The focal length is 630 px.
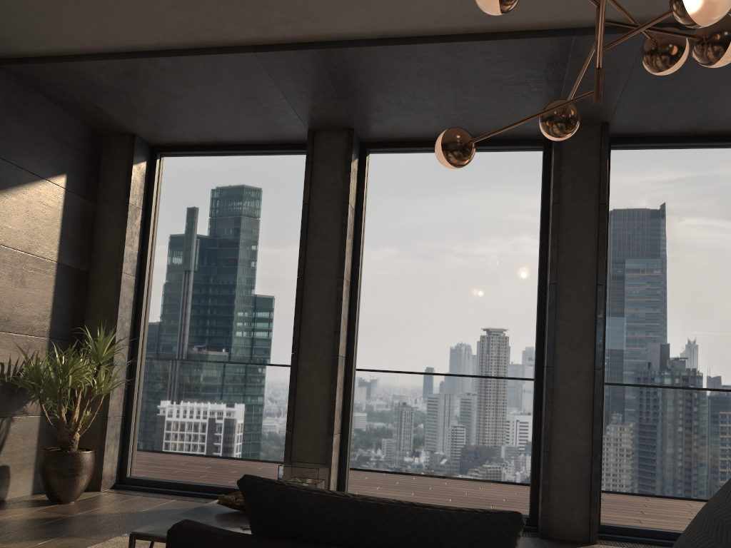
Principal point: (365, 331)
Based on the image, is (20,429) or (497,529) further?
(20,429)

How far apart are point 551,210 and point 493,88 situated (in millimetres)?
992

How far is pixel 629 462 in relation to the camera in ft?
15.1

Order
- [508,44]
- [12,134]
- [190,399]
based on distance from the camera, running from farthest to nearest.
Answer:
[190,399] > [12,134] > [508,44]

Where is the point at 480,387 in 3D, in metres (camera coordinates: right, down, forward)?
(0.89, 0.43, 4.88)

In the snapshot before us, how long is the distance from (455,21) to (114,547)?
11.4 ft

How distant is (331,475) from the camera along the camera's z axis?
476 cm

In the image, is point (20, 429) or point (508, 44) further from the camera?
point (20, 429)

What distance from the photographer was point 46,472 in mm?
4473

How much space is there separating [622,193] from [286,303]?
2.78m

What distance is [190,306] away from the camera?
5.44 meters

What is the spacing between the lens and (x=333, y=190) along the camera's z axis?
5.01 meters

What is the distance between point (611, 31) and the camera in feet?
11.5

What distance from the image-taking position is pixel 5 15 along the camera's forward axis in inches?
149

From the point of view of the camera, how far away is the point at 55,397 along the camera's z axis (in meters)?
4.56

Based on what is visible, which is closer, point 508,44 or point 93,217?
point 508,44

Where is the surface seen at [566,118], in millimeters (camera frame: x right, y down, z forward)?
(945, -1002, 2964)

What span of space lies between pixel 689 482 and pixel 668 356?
36.0 inches

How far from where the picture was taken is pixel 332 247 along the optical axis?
4.96 meters

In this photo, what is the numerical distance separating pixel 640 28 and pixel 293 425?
140 inches

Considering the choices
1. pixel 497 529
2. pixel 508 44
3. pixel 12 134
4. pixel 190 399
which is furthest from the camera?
pixel 190 399

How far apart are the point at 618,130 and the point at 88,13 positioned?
3.69 m

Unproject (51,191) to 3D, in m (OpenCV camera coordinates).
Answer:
(-2.43, -1.08, 4.88)
